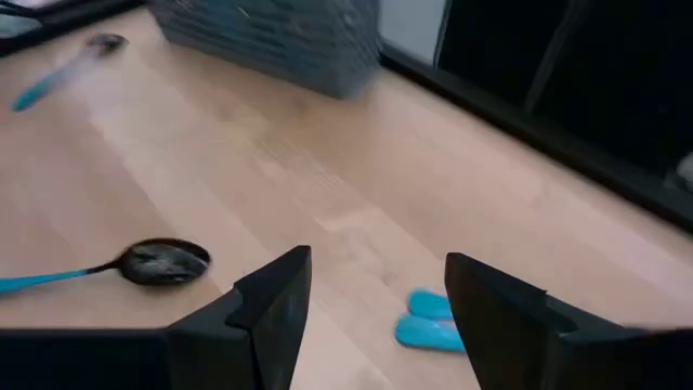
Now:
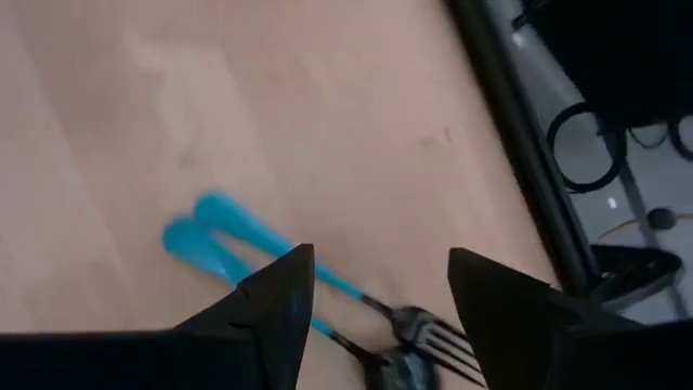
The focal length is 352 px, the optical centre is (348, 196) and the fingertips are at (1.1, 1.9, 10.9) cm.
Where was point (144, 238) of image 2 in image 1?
[384, 342]
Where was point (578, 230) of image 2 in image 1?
out of view
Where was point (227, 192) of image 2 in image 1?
[425, 288]
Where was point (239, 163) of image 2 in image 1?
[421, 265]
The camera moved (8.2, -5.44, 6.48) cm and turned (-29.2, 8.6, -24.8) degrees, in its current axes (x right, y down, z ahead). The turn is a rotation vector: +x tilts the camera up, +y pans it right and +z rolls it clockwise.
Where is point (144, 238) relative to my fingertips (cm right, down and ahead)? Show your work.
In image 1: (384, 342)
Lens distortion: small
With the camera's turn undone = (384, 342) rotated by (29.2, -8.6, 24.8) degrees = (308, 150)
Shift in x = 308 - 144 = 164 px
Pixels from centre = 308 - 348 = -40 px
Depth = (focal length × move right - pixels from centre × move ahead) / shift = (352 × 8.2 - (-40) × 6.48) / 164 = (2886.4 - (-259.2)) / 164 = 3145.6 / 164 = 19.2 cm
Right of the camera = (x - centre x) × depth / focal length = (144 - 348) × 19.2 / 352 = -11.1 cm
Down from the camera = (y - centre y) × depth / focal length = (238 - 196) × 19.2 / 352 = 2.3 cm
From the fingertips = (right, down, depth) - fingertips = (-11.1, 2.3, 19.2) - (1.1, 1.9, 10.9) = (-12.2, 0.4, 8.3) cm
Is that point where the fingertips would close? no
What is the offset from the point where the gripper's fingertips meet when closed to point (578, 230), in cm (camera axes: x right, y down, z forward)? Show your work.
In image 1: out of view, so can't triangulate
Estimated depth ≈ 24.2 cm
Right of the camera ≈ 16.0 cm
Down from the camera ≈ 2.3 cm
From the fingertips = (right, down, depth) - fingertips = (16.0, 2.3, 24.2) - (1.1, 1.9, 10.9) = (14.9, 0.4, 13.3) cm
Is that point where the fingertips would close? no
